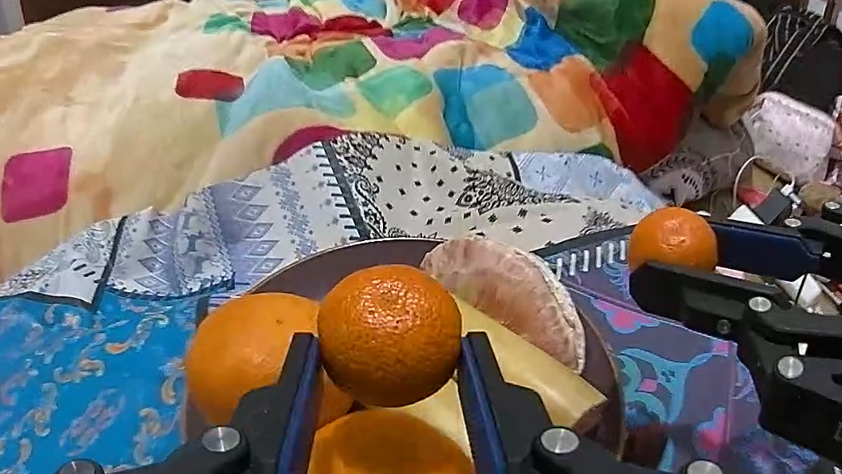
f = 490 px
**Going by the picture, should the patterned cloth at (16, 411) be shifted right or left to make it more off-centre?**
Left.

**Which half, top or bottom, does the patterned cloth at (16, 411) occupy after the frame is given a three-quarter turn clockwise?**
Bottom.

